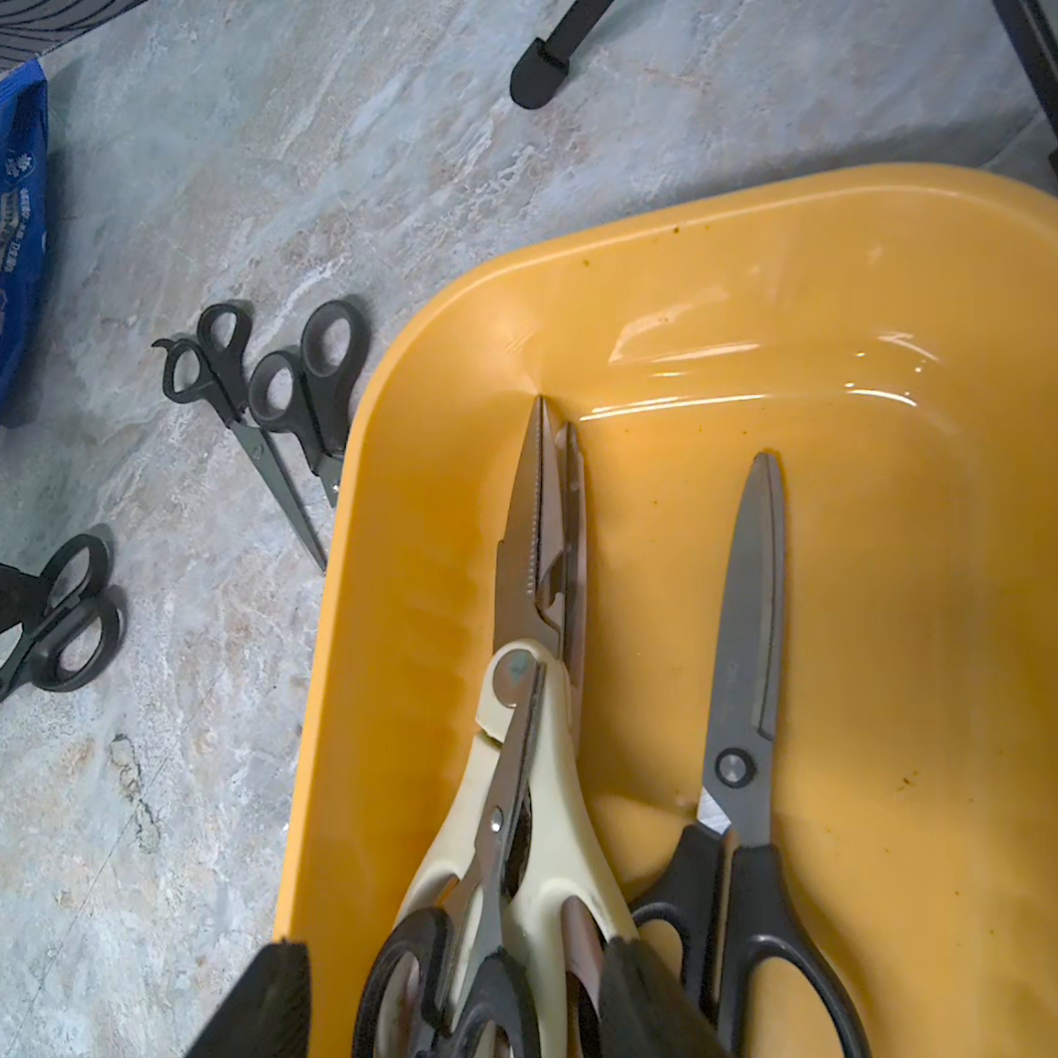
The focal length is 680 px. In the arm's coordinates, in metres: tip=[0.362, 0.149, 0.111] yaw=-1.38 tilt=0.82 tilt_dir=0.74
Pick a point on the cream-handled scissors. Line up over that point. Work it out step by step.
Cream-handled scissors: pixel (545, 832)
Spot straight below the gripper: (596, 889)
Gap right in the picture ≈ -0.012 m
Gap up in the picture ≈ 0.011 m
Picture right, in the arm's axes = (cos(yaw), sin(yaw)) = (cos(-1.38), sin(-1.38)) = (0.190, -0.982)
Picture up, in the arm's axes = (-sin(yaw), cos(yaw)) = (0.982, 0.190)
Move = gap right × picture right + gap up × picture up = -0.012 × (0.190, -0.982) + 0.011 × (0.982, 0.190) = (0.009, 0.014) m
Goal = tip + move = (0.362, 0.149) + (0.009, 0.014) = (0.371, 0.163) m
Distance to move = √(0.009² + 0.014²) = 0.017 m
Lined up before the move (within 0.02 m)? 0.017 < 0.02, so yes
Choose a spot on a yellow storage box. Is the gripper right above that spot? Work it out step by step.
Yellow storage box: pixel (1003, 627)
Spot straight below the gripper: (596, 889)
Gap right in the picture ≈ 0.087 m
Gap up in the picture ≈ 0.055 m
Picture right, in the arm's axes = (cos(yaw), sin(yaw)) = (cos(-1.38), sin(-1.38)) = (0.190, -0.982)
Picture up, in the arm's axes = (-sin(yaw), cos(yaw)) = (0.982, 0.190)
Move = gap right × picture right + gap up × picture up = 0.087 × (0.190, -0.982) + 0.055 × (0.982, 0.190) = (0.071, -0.075) m
Goal = tip + move = (0.362, 0.149) + (0.071, -0.075) = (0.433, 0.074) m
Distance to move = √(0.071² + (-0.075)²) = 0.103 m
Lined up (within 0.02 m)? 0.103 ≥ 0.02, so no
